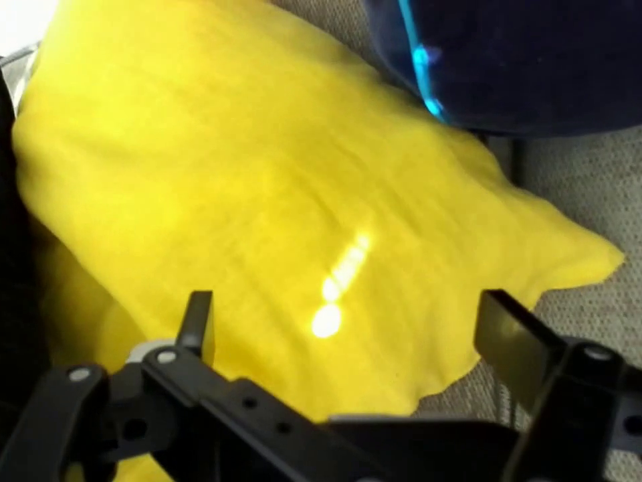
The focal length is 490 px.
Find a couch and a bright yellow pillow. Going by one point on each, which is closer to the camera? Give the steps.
Couch: at (607, 175), depth: about 26.7 cm
Bright yellow pillow: at (239, 173), depth: about 22.1 cm
Comparison: 22.1 < 26.7
Closer to the camera: bright yellow pillow
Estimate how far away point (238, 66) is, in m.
0.243
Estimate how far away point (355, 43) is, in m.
0.298
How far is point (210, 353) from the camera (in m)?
0.145
